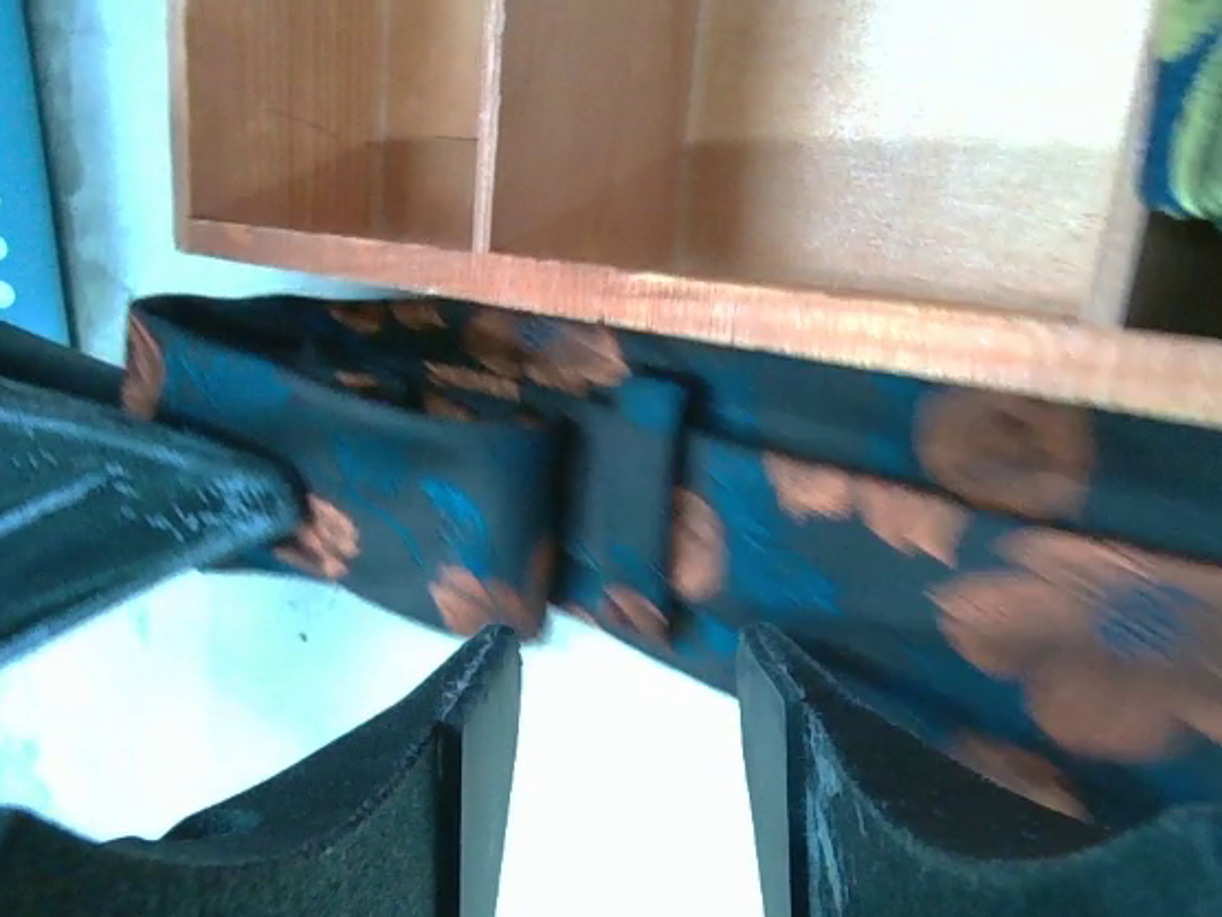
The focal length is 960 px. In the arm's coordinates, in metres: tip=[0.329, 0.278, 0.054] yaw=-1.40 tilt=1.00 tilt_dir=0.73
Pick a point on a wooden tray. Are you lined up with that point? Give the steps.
Wooden tray: at (803, 177)
Spot straight below the gripper: (707, 621)
Gap right in the picture ≈ 0.016 m
Gap up in the picture ≈ 0.072 m
Picture right, in the arm's axes = (cos(yaw), sin(yaw)) = (cos(-1.40), sin(-1.40)) = (0.170, -0.985)
Picture up, in the arm's axes = (-sin(yaw), cos(yaw)) = (0.985, 0.170)
Move = gap right · picture right + gap up · picture up = 0.016 · (0.170, -0.985) + 0.072 · (0.985, 0.170) = (0.074, -0.004) m
Target = tip + move = (0.329, 0.278) + (0.074, -0.004) = (0.403, 0.274) m
Length of the move = √(0.074² + (-0.004)²) = 0.074 m
Lined up (within 0.02 m)? 0.074 ≥ 0.02, so no
